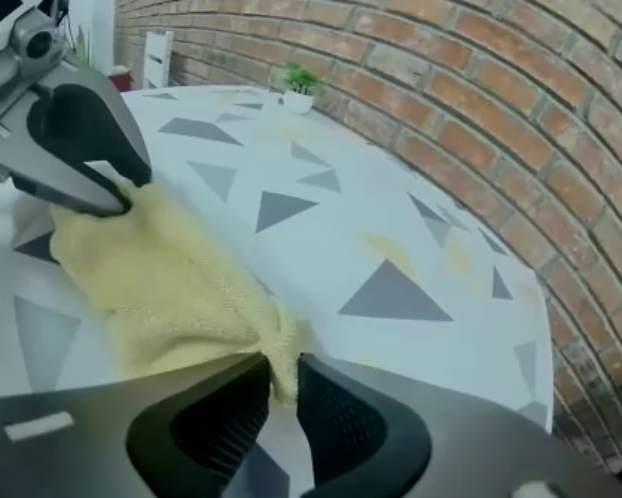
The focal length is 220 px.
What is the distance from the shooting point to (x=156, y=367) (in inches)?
3.85

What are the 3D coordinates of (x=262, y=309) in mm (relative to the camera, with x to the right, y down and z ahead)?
(-26, 33, 116)

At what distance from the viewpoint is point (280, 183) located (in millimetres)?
227

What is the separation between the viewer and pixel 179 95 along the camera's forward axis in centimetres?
33.3

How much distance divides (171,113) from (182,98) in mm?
90

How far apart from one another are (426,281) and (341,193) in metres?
0.13

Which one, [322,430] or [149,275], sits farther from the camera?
[149,275]

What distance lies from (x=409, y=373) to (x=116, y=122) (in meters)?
0.27

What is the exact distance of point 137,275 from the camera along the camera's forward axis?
115 mm

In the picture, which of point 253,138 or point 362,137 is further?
point 362,137

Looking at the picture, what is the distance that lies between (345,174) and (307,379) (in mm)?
257

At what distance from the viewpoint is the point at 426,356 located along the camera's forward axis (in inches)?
5.82

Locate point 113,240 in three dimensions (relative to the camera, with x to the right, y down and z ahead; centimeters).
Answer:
(-13.1, -0.6, 11.7)

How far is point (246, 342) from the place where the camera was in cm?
11.2

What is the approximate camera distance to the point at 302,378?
9.6 cm

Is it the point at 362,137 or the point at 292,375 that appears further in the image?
the point at 362,137

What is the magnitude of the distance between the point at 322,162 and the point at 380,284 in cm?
18.9

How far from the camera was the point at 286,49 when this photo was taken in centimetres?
42.4

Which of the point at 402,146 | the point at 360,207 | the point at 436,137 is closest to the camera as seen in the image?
the point at 360,207

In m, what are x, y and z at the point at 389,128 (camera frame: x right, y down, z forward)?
(0.153, -0.228, 0.392)

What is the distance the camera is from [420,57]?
296 mm

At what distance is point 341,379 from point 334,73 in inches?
20.63

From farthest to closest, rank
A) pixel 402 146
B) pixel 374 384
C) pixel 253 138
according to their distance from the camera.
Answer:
pixel 402 146, pixel 253 138, pixel 374 384
